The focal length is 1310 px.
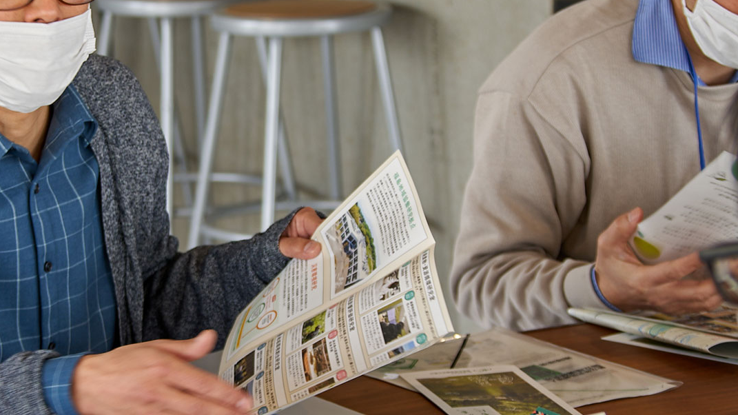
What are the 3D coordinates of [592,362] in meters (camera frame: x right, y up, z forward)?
(0.27, -0.19, 1.62)

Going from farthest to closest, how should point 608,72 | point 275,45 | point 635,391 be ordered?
point 275,45
point 608,72
point 635,391

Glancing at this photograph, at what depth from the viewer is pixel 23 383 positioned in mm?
1223

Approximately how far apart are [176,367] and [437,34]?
245 centimetres

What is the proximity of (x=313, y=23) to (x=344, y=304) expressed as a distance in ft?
6.77

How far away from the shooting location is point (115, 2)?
12.1ft

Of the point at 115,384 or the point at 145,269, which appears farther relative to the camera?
the point at 145,269

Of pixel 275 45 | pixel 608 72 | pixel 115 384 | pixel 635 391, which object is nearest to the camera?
pixel 115 384

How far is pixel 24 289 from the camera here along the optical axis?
1.58m

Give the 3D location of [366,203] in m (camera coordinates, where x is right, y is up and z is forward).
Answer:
(0.00, 0.00, 1.38)

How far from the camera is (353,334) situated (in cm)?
126

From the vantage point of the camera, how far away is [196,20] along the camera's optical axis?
4113 millimetres

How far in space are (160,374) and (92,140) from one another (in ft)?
1.87

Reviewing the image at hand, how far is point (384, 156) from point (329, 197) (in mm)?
205

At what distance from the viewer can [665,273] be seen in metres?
1.61

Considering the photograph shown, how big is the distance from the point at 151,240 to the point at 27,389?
57 cm

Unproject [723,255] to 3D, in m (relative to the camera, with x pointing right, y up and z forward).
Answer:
(0.22, -0.03, 0.85)

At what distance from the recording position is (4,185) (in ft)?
5.09

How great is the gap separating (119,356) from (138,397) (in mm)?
48

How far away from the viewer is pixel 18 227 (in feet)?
5.14

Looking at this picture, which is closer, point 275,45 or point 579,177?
point 579,177

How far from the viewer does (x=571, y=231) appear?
6.68 ft

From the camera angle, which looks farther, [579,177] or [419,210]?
[579,177]
